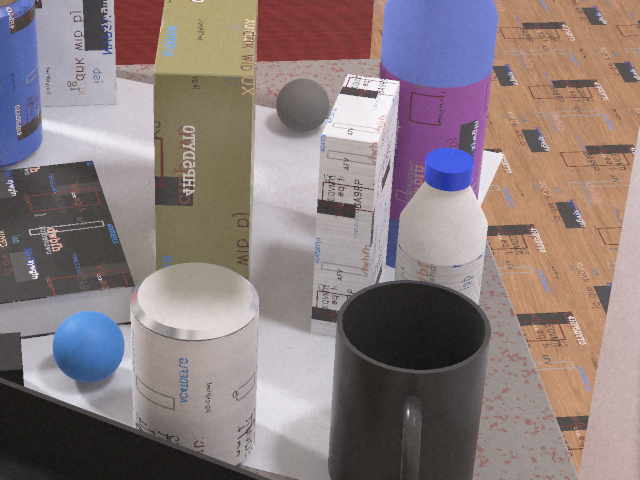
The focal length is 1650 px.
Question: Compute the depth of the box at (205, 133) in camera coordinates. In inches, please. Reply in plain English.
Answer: That's 39.8in.

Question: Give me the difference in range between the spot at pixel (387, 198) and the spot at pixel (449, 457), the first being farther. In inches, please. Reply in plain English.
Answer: About 6.6in further away.

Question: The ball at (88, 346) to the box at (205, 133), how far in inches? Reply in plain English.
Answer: ~5.9in

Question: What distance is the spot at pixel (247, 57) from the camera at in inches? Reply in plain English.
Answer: Around 39.7in.

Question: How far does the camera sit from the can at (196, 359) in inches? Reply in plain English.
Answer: 36.6in.

